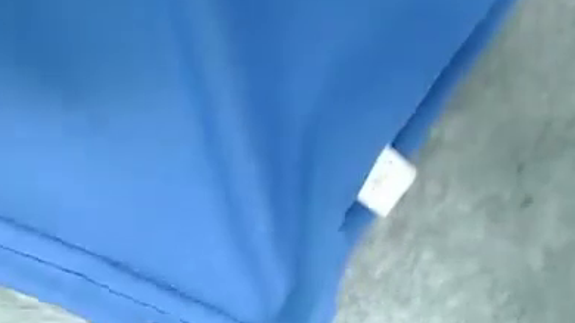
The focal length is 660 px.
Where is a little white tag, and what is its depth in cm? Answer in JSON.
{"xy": [391, 176], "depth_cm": 18.0}
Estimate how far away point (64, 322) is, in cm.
19.9
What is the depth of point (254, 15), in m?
0.163
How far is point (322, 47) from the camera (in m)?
0.166
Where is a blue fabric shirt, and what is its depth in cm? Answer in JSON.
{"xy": [112, 98], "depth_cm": 16.8}
